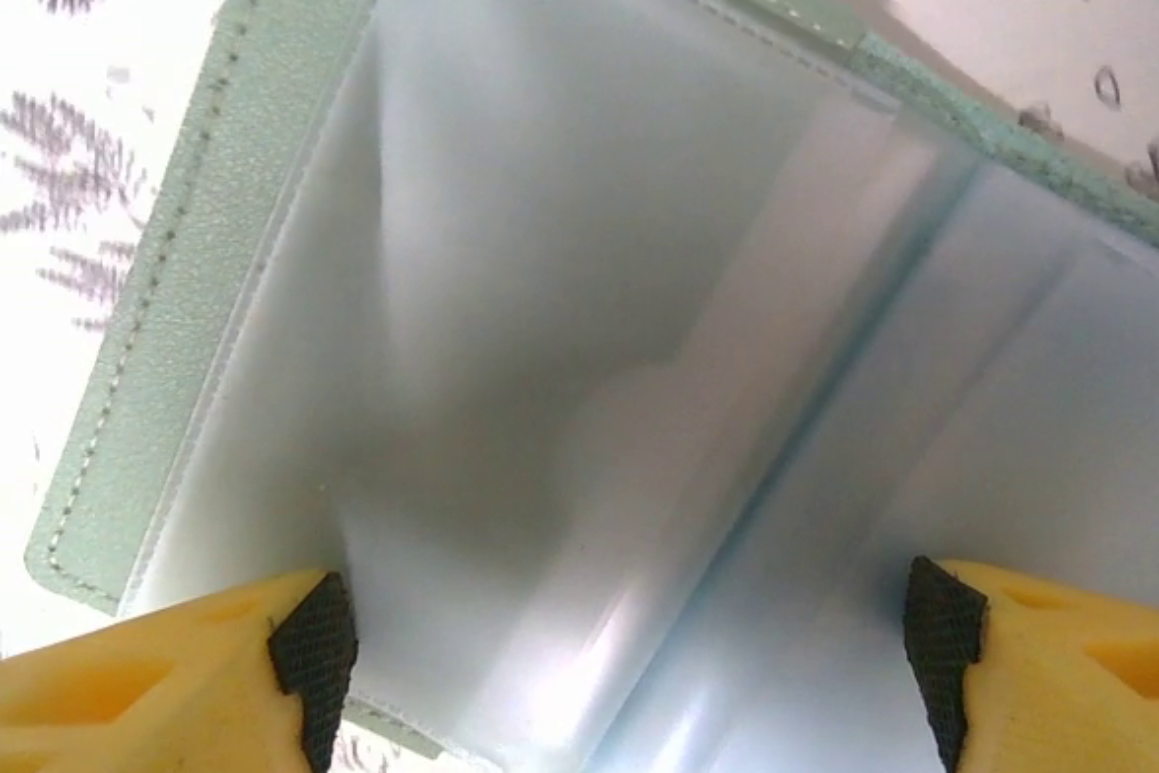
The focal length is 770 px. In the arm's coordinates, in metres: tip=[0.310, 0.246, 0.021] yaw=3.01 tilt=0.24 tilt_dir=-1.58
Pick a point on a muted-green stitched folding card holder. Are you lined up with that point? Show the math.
Muted-green stitched folding card holder: at (586, 300)
Spot straight below the gripper: (631, 577)
Gap right in the picture: about -0.005 m
Gap up in the picture: about 0.037 m
Picture right, in the arm's axes = (cos(yaw), sin(yaw)) = (cos(3.01), sin(3.01)) = (-0.991, 0.131)
Picture up, in the arm's axes = (-sin(yaw), cos(yaw)) = (-0.131, -0.991)
Move = gap right * picture right + gap up * picture up = -0.005 * (-0.991, 0.131) + 0.037 * (-0.131, -0.991) = (0.000, -0.037) m
Target = tip + move = (0.310, 0.246) + (0.000, -0.037) = (0.310, 0.209) m
Length of the move = sqrt(0.000^2 + (-0.037)^2) = 0.037 m
Lined up (within 0.02 m)? 0.037 >= 0.02, so no
